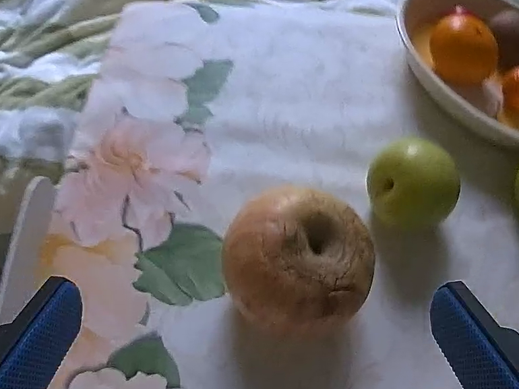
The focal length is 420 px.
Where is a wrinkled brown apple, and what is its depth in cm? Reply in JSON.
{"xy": [298, 266], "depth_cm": 16.3}
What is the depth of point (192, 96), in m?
0.289
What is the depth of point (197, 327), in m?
0.203
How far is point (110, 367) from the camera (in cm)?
18.7
